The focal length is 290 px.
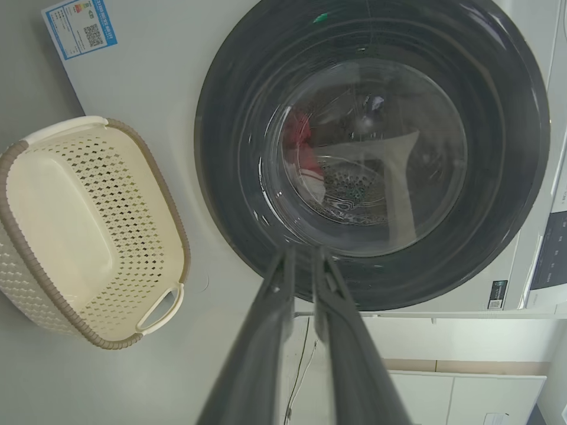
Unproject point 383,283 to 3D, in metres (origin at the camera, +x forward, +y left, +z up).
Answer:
(0.382, -0.135, -0.097)

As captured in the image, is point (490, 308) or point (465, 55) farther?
point (490, 308)

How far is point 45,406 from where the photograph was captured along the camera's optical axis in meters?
0.434

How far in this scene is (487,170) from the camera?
0.975 ft

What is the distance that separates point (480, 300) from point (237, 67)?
435 mm

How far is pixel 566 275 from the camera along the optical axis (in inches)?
13.75

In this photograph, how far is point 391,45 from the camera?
26.8 centimetres

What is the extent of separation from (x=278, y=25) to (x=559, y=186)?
348 mm

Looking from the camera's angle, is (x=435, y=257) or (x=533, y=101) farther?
(x=435, y=257)

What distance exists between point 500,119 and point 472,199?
94 mm

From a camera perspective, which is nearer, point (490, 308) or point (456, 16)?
point (456, 16)

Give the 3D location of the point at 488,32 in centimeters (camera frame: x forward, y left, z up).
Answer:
(23.1, -18.1, 15.9)

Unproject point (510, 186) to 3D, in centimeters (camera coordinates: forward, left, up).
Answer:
(28.8, -24.5, 2.8)

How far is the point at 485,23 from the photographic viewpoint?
22.8cm

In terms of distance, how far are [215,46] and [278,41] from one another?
0.067 meters

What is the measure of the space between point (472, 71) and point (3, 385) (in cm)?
66.6

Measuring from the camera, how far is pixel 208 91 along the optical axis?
312 mm

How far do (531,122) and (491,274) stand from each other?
0.679 ft

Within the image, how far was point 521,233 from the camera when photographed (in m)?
0.328

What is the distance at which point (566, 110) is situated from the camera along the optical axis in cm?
25.6

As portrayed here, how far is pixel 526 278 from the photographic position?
35.8 cm
